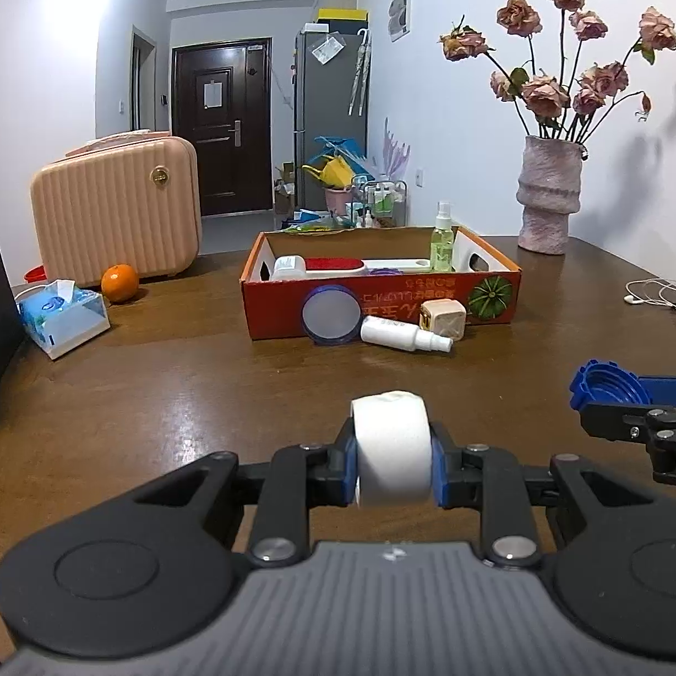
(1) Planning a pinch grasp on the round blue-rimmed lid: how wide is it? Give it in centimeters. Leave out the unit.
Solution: 6.5
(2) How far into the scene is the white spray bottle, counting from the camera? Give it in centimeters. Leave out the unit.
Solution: 42.9
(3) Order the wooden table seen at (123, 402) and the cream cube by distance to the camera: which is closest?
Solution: wooden table
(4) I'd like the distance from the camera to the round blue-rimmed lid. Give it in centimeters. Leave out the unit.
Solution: 43.2
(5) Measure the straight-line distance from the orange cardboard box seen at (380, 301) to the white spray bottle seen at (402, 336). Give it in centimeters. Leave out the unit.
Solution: 5.2
